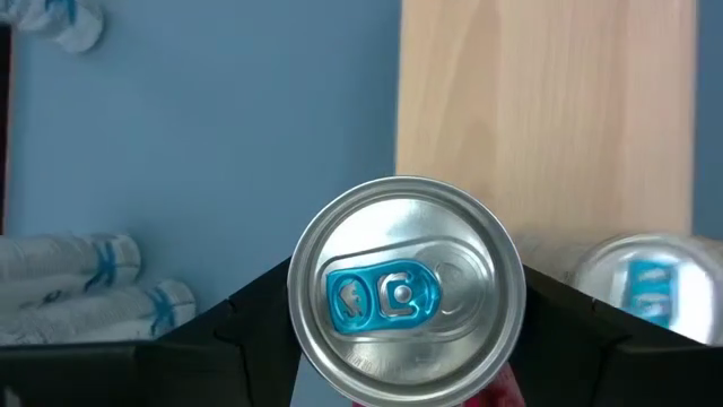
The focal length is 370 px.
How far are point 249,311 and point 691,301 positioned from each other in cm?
14.1

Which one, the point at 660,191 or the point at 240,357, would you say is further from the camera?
the point at 660,191

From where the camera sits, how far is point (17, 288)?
24.4cm

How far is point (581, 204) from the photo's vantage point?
0.249m

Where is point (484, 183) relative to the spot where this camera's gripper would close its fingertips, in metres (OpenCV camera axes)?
(0.075, -0.035, 0.151)

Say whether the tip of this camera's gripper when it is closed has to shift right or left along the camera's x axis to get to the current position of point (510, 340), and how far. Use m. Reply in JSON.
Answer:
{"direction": "right", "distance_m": 0.020}

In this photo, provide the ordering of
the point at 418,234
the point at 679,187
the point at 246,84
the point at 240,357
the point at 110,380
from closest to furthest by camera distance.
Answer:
the point at 110,380
the point at 240,357
the point at 418,234
the point at 679,187
the point at 246,84

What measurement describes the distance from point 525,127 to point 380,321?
227 mm

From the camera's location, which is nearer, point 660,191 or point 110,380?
point 110,380

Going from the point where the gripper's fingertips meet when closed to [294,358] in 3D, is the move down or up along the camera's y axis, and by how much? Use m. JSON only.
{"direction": "down", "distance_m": 0.018}

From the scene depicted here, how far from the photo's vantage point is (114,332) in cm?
25.5

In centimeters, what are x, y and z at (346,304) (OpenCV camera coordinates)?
(-0.4, 2.1, 7.9)

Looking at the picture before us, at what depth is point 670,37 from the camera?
24.5 cm

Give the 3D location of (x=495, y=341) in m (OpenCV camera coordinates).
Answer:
(0.027, 0.028, 0.076)

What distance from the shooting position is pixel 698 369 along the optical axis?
0.148ft

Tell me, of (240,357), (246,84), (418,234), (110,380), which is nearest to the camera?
(110,380)

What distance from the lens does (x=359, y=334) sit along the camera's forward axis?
0.079 meters

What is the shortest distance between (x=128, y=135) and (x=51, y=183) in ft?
0.328

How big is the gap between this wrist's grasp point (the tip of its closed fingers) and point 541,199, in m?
0.185

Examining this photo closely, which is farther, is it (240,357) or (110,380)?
(240,357)

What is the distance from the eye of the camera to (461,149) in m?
0.265

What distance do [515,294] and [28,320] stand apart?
0.898 feet

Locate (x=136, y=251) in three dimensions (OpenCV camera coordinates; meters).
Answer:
(-0.220, 0.044, 0.349)

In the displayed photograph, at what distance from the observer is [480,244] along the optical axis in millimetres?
80

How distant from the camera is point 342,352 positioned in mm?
78

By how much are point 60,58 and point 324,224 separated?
0.456 meters

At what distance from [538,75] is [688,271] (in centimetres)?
17.9
